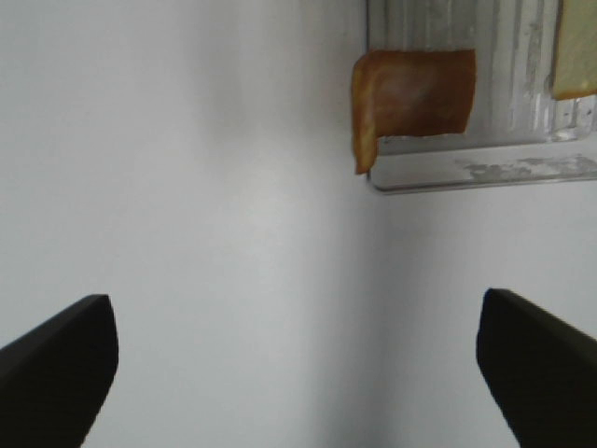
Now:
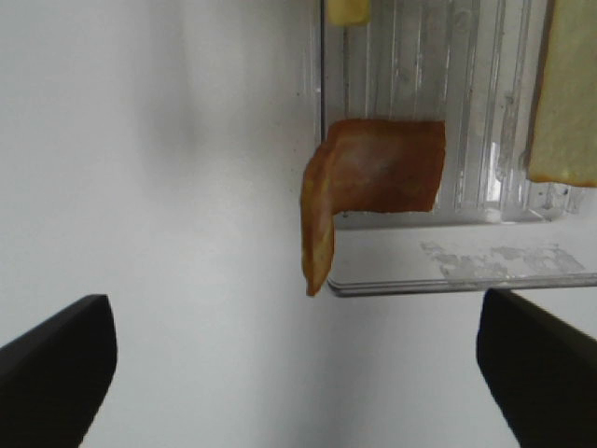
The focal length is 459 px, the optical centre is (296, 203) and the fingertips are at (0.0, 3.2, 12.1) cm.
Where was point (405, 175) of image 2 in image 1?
[440, 101]
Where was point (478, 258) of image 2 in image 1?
[505, 165]
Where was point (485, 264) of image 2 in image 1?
[511, 169]
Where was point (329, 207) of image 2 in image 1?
[373, 109]
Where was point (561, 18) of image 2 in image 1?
out of view
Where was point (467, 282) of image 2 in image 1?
[495, 180]
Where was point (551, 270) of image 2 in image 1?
[572, 169]
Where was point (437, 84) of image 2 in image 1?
[467, 16]
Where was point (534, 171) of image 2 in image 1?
[558, 89]
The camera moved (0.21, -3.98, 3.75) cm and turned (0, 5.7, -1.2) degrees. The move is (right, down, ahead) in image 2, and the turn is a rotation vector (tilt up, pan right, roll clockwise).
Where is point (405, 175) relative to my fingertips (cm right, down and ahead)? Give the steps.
In image 1: (440, 101)
Lens distortion: small
With the camera's turn undone = (440, 101) rotated by (0, -5.7, 1.2) degrees = (393, 106)
Parallax in y = 106 - 175 = -69 px
Pixels from centre = 106 - 203 = -97 px
Depth = (focal length * move down - pixels from centre * move ahead) / parallax = (459 * (-3.98) - (-97) * 3.75) / (-69) = (-1826.82 - (-363.75)) / (-69) = -1463.07 / (-69) = 21.2 cm
Right of the camera = (x - centre x) * depth / focal length = (405 - 296) * 21.2 / 459 = 5.0 cm
Down from the camera = (y - centre y) * depth / focal length = (175 - 203) * 21.2 / 459 = -1.3 cm
Offset = (right, down, depth) - fingertips = (5.0, -1.3, 21.2) - (0.0, 3.2, 12.1) = (5.0, -4.5, 9.1) cm
Between the fingers? no
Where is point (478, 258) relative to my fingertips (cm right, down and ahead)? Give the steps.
In image 1: (505, 165)
Lens distortion: small
With the camera's turn undone = (505, 165) rotated by (0, -5.7, 1.2) degrees = (453, 170)
Parallax in y = 170 - 258 = -88 px
Pixels from centre = 170 - 203 = -33 px
Depth = (focal length * move down - pixels from centre * move ahead) / parallax = (459 * (-3.98) - (-33) * 3.75) / (-88) = (-1826.82 - (-123.75)) / (-88) = -1703.07 / (-88) = 19.4 cm
Right of the camera = (x - centre x) * depth / focal length = (478 - 296) * 19.4 / 459 = 7.7 cm
Down from the camera = (y - centre y) * depth / focal length = (258 - 203) * 19.4 / 459 = 2.3 cm
Offset = (right, down, depth) - fingertips = (7.7, 2.3, 19.4) - (0.0, 3.2, 12.1) = (7.7, -0.9, 7.3) cm
Between the fingers? no
